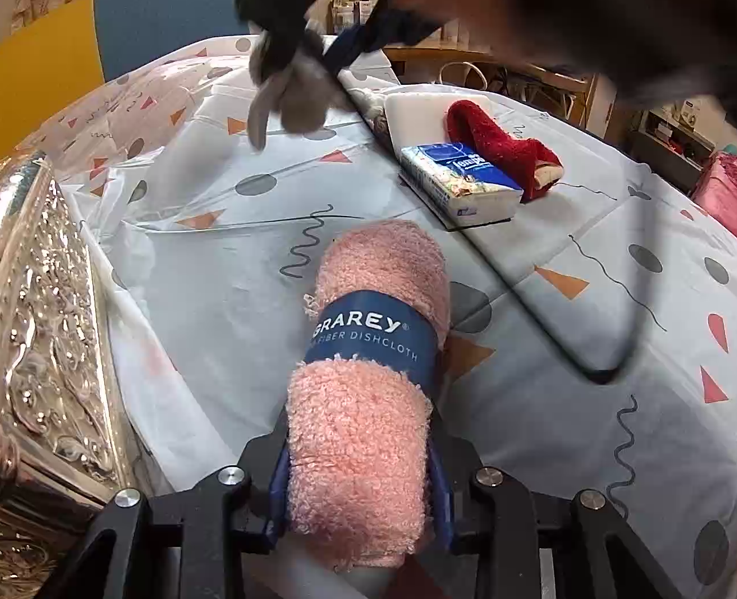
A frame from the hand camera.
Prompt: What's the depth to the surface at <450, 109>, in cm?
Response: 24.8 cm

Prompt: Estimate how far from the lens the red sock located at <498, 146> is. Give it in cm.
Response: 22.7 cm

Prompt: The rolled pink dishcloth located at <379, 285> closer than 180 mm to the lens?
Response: Yes

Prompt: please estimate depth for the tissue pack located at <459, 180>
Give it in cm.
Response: 20.0 cm

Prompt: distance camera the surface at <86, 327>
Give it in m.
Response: 0.099 m

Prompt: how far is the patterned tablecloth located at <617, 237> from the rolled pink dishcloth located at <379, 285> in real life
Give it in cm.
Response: 21.6 cm

